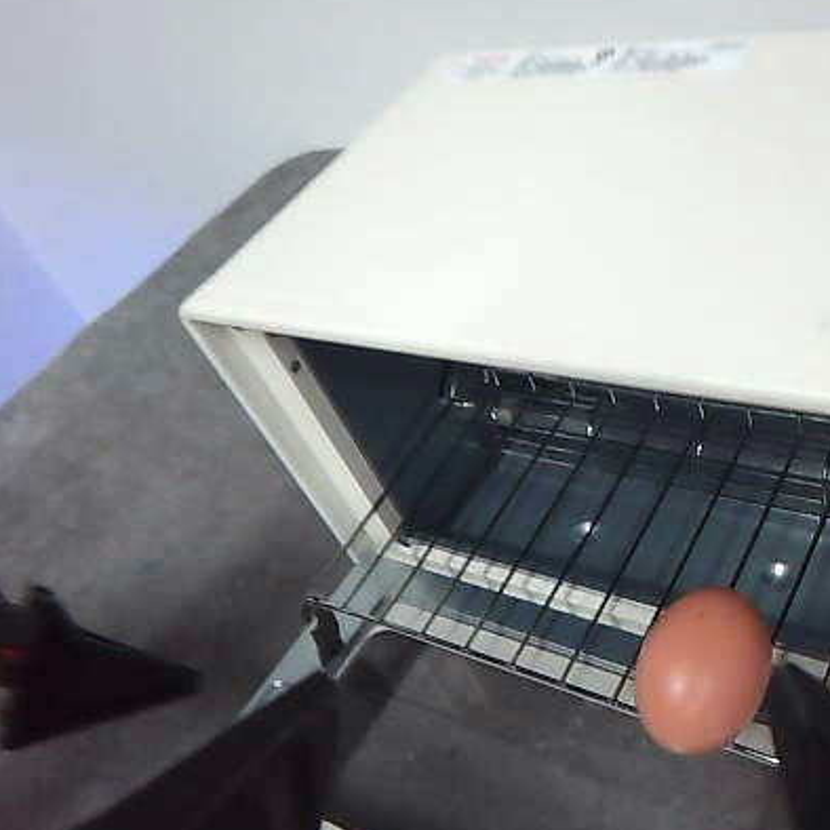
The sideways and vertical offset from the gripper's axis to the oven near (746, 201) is 6 cm to the right and 4 cm up.
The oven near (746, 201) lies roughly 24 cm from the fingertips.
